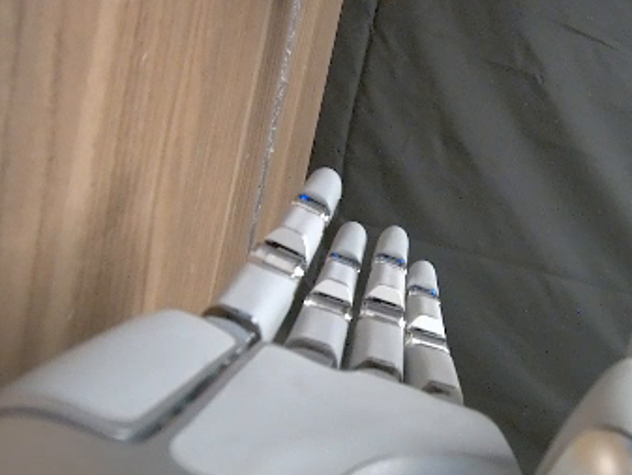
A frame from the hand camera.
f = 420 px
Less than 140 millimeters from the camera: is that where pixel (113, 278) is? Answer yes or no.
=> No
Less than 300 millimeters from the camera: is that where pixel (265, 201) is? Answer yes or no.
=> No
Less than 400 millimeters from the camera: is that where pixel (14, 261) is? Answer yes or no.
=> Yes
Less than 96 millimeters from the camera: is that where pixel (14, 66) is? Answer yes or no.
=> No
